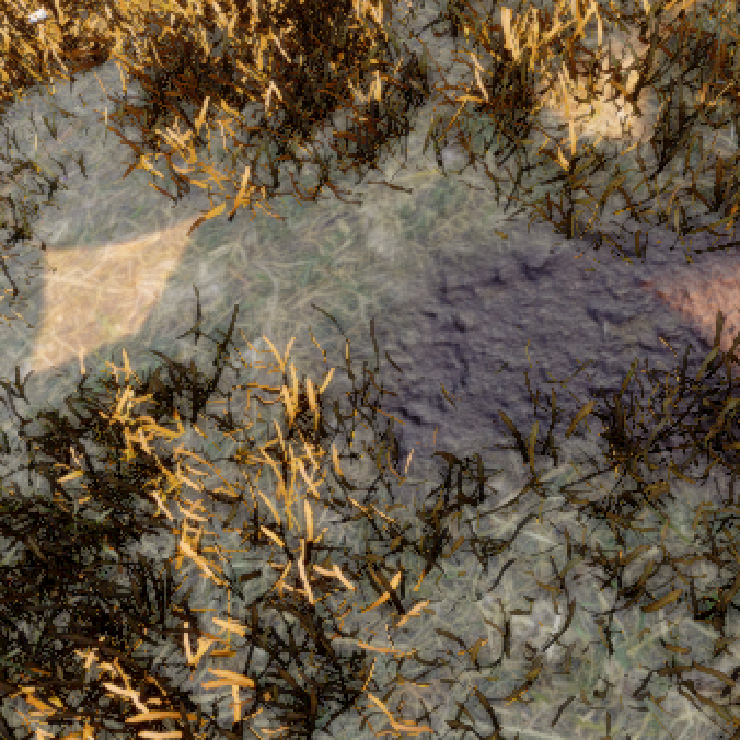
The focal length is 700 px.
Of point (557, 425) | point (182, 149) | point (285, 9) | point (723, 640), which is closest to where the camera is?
point (723, 640)

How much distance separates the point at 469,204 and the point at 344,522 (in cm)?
238

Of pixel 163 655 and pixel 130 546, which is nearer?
pixel 163 655

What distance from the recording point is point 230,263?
523 cm

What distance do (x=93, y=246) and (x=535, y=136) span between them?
11.7 feet

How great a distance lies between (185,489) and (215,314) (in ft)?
4.26

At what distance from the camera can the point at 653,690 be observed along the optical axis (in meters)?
3.00

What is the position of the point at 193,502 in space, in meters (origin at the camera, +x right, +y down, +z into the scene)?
(-1.04, 0.79, 4.29)

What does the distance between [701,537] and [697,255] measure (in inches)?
69.4

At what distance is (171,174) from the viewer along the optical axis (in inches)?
235

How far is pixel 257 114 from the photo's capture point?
6042mm

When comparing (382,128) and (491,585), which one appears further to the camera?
(382,128)

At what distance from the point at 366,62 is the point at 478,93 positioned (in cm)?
94

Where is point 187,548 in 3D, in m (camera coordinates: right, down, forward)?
(-0.92, 0.91, 3.68)

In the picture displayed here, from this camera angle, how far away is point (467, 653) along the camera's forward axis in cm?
334

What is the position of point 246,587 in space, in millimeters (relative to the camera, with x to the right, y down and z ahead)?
(-661, 1186, 3897)

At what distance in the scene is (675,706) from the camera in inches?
116

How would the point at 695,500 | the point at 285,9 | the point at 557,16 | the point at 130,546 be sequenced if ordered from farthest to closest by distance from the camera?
the point at 285,9
the point at 557,16
the point at 130,546
the point at 695,500

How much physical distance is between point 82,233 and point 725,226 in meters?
4.87

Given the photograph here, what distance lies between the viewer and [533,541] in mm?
3517

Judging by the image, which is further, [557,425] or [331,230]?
[331,230]

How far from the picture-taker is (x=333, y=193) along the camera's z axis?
5.28 meters

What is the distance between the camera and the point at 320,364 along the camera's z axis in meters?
4.52
